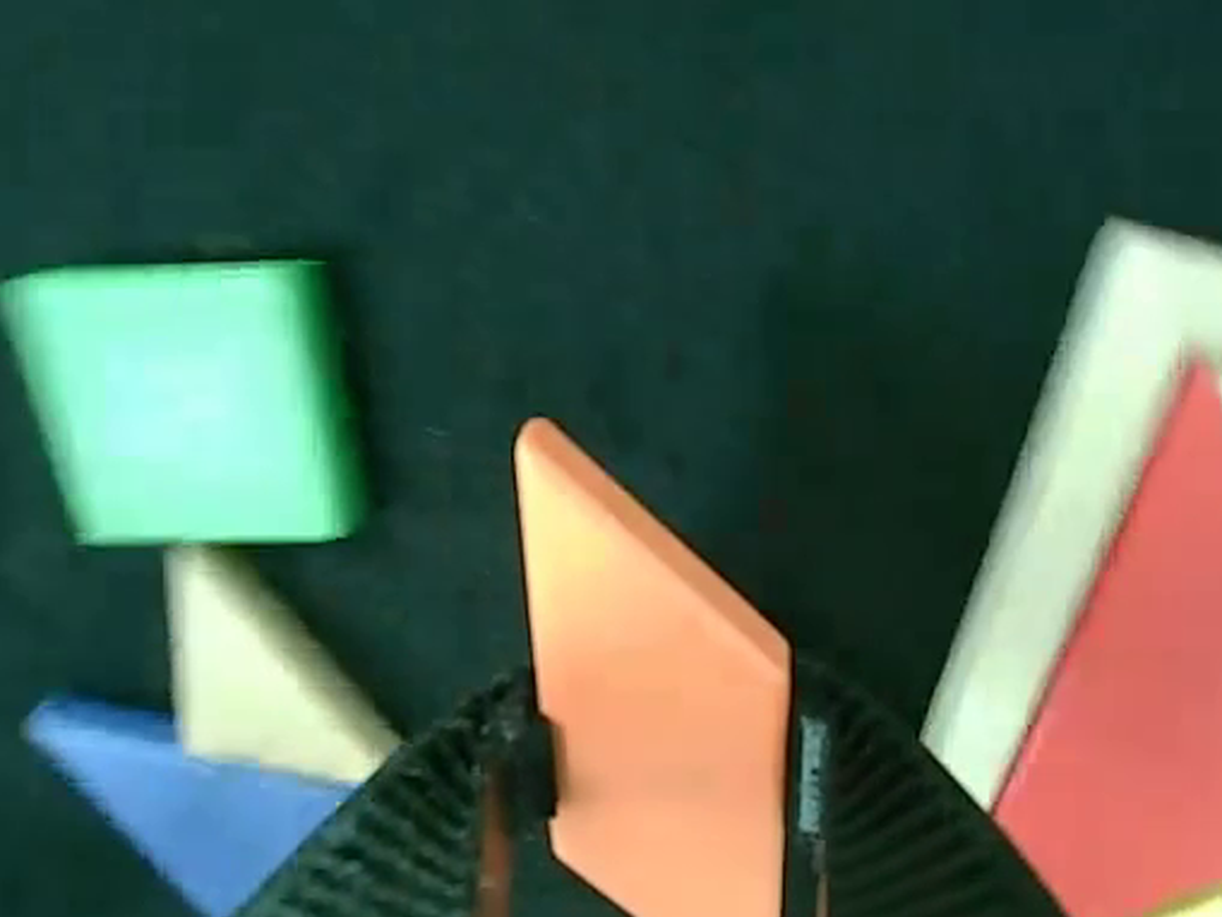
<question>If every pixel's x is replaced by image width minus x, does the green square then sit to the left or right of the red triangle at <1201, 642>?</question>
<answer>right</answer>
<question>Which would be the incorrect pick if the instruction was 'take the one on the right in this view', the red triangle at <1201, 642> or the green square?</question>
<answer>the green square</answer>
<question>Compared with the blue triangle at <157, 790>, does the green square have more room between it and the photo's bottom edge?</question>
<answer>yes</answer>
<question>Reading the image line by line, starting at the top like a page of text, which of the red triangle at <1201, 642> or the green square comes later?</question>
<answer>the red triangle</answer>
